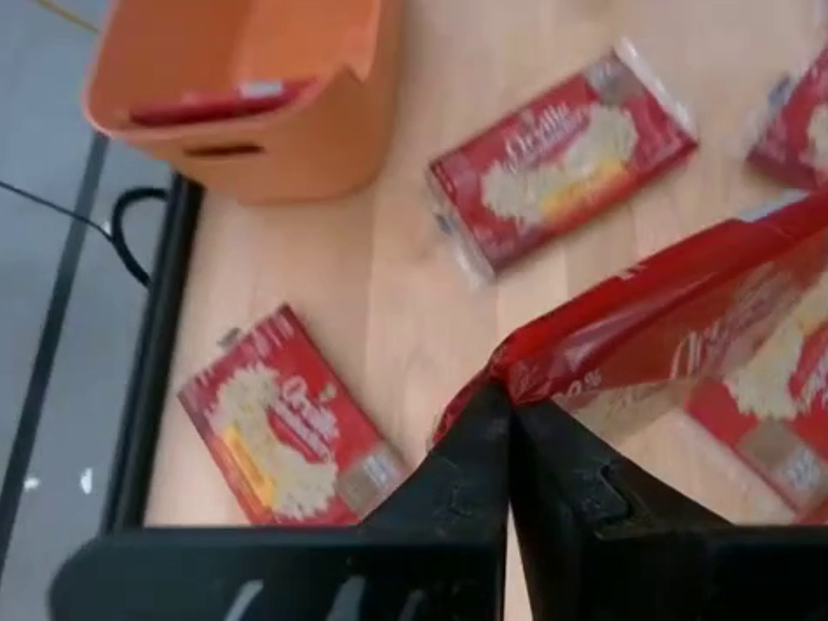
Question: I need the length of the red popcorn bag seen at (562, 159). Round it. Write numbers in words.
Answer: eighteen centimetres

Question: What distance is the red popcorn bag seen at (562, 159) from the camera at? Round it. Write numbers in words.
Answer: thirty-nine centimetres

